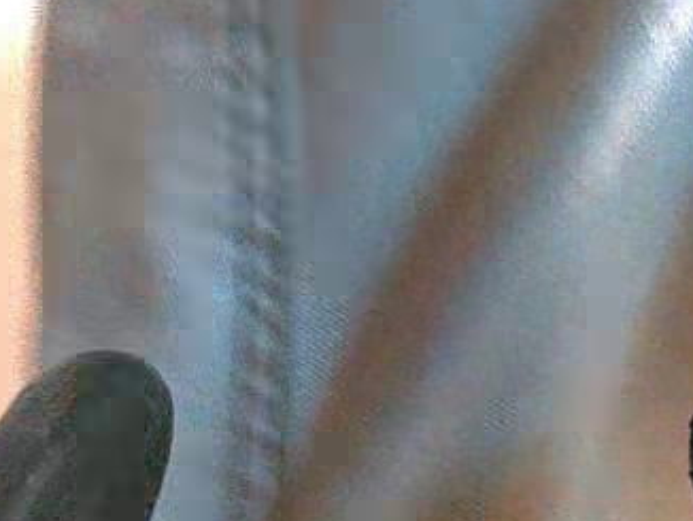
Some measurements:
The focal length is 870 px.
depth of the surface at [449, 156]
116 millimeters
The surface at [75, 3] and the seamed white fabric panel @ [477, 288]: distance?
74 millimeters
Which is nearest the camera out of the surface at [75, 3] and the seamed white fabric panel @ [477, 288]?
the seamed white fabric panel @ [477, 288]
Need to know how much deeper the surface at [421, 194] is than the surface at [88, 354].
25 millimeters
